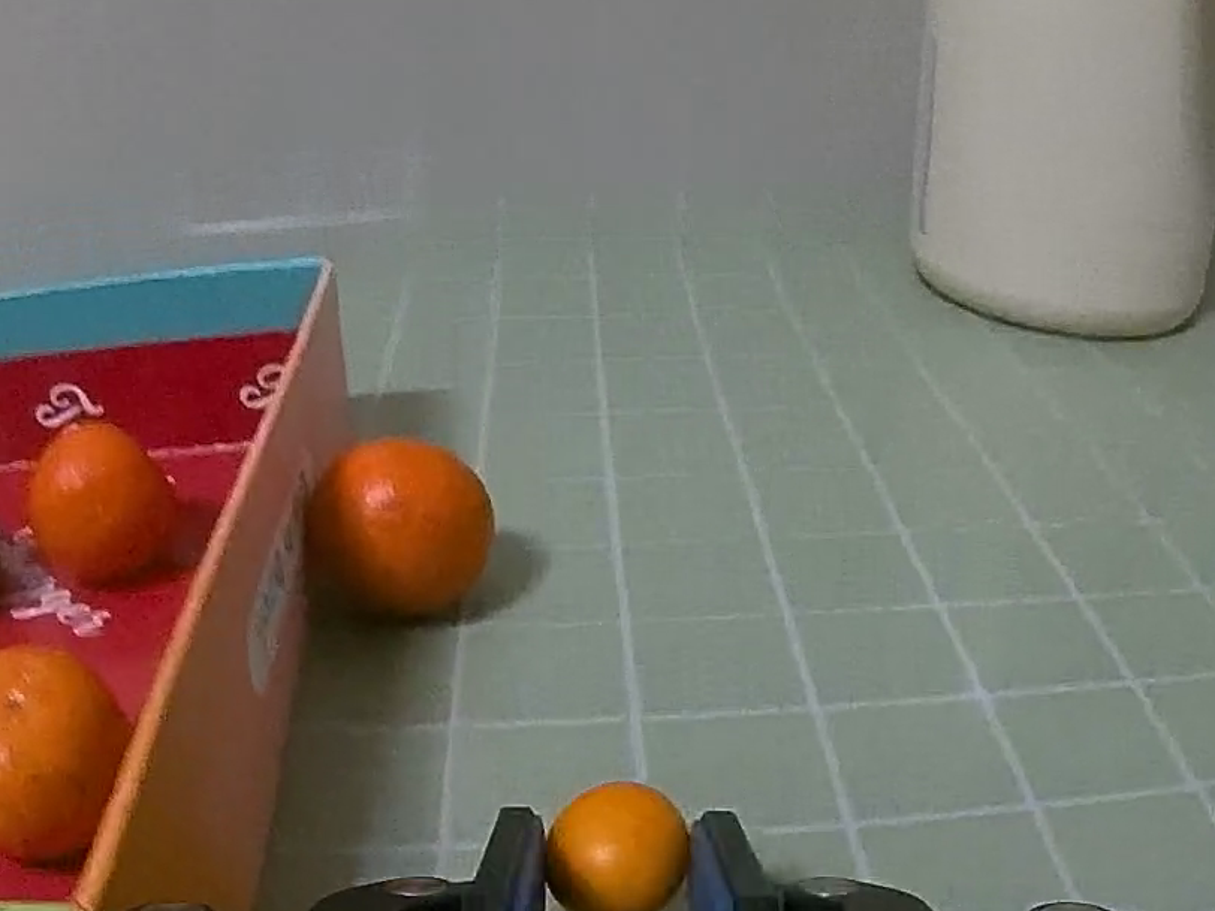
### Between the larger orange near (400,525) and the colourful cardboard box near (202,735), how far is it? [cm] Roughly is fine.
~9 centimeters

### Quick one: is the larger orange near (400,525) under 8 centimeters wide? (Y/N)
Y

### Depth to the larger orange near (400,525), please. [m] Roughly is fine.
~0.23 meters

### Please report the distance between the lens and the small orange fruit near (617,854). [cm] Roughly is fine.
~14 centimeters

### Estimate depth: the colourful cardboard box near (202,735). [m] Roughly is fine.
~0.16 meters

